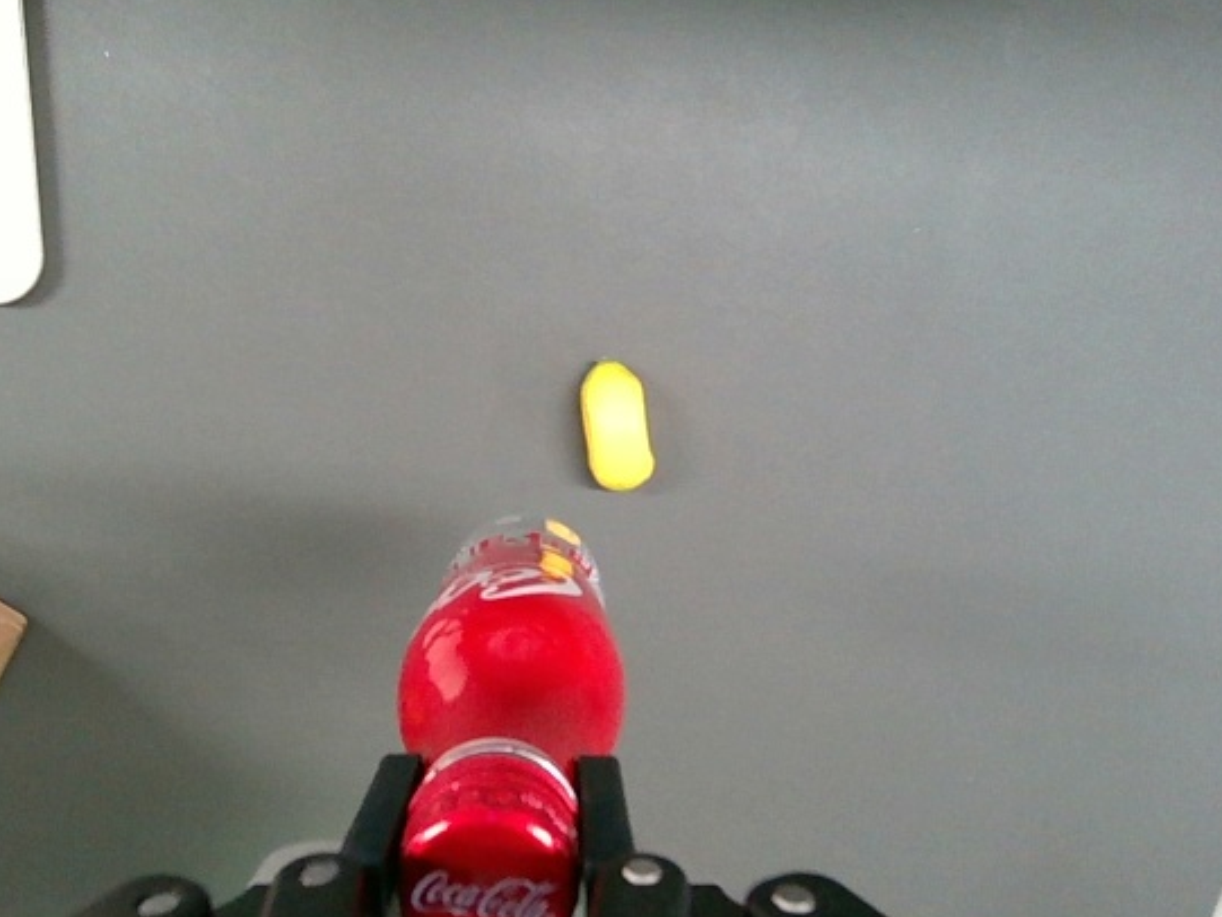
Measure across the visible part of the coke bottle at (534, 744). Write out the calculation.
True span ≈ 4.2 cm
Edges: (405, 744), (613, 744)
Span in pixels = 613 - 405 = 208 px
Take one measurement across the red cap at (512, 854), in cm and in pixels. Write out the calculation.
True span ≈ 2.4 cm
Edges: (403, 854), (577, 854)
Span in pixels = 577 - 403 = 174 px
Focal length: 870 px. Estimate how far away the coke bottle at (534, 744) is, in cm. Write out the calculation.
Depth = focal length · true span / span in pixels = 870 · 4.2 / 208 = 17.6 cm
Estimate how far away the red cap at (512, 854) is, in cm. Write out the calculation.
Depth = focal length · true span / span in pixels = 870 · 2.4 / 174 = 12.0 cm
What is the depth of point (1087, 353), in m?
0.602
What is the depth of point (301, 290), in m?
0.577
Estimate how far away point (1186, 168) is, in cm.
57.0
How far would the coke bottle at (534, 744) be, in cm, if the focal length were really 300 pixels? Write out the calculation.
Depth = focal length · true span / span in pixels = 300 · 4.2 / 208 = 6.1 cm
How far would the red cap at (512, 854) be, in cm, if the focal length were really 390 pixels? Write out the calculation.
Depth = focal length · true span / span in pixels = 390 · 2.4 / 174 = 5.4 cm
